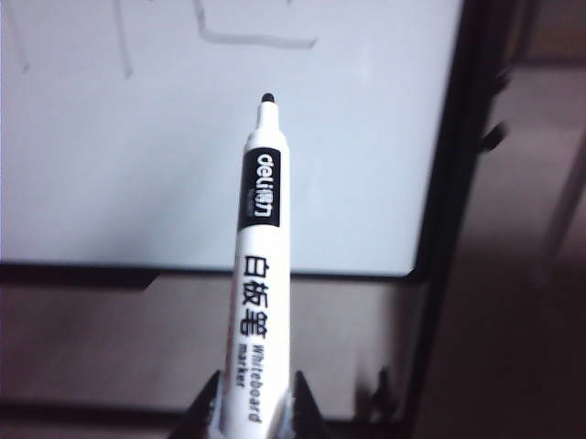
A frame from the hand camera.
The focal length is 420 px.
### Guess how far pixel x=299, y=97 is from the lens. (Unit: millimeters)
approx. 367 mm

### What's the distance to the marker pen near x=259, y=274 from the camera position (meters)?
approx. 0.101 m

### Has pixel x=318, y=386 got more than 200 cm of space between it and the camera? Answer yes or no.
no

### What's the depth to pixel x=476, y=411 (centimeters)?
approx. 104.5 cm

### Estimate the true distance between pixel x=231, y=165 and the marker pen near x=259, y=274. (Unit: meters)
approx. 0.326 m

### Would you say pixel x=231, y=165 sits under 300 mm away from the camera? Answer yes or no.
no

